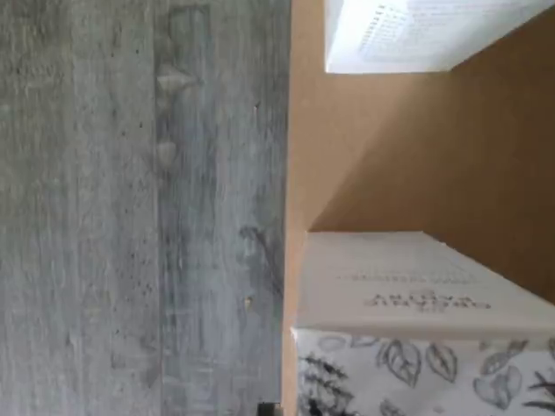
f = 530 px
How much distance separates the camera from the point at (354, 147)? (in cm) Reply in plain English.
Its depth is about 29.1 centimetres.

How much more distant than the point at (351, 52) is the point at (3, 154)? (in cm) Reply in plain English.
It's 13.9 centimetres farther away.

closer to camera: the point at (479, 12) or the point at (343, 147)? Reply in plain English.
Looks like the point at (479, 12).

Estimate the distance between the camera and the point at (9, 264). (in cm) Reply in plain English.
The camera is 37.6 centimetres from the point at (9, 264).

How far away from the viewer does the point at (336, 358) sit? (in cm) Reply in plain English.
It's roughly 11.1 centimetres from the lens.

